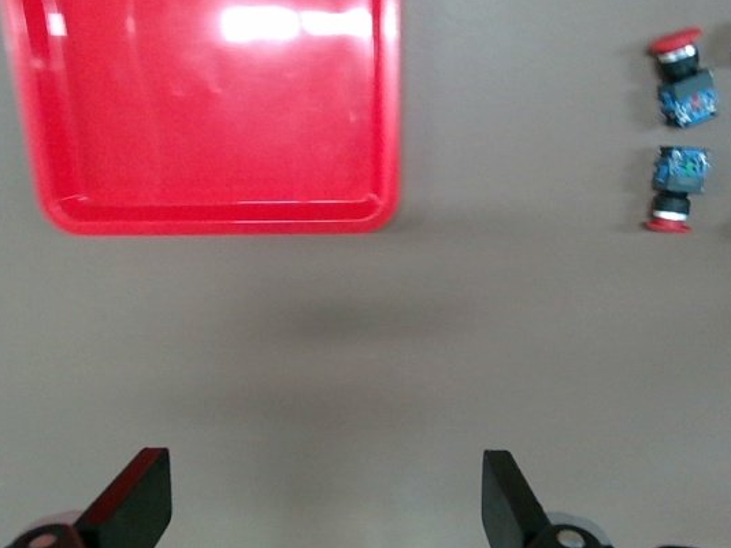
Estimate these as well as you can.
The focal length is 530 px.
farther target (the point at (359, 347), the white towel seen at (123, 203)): Not in view
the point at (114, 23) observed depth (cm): 46.1
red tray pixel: (385, 77)
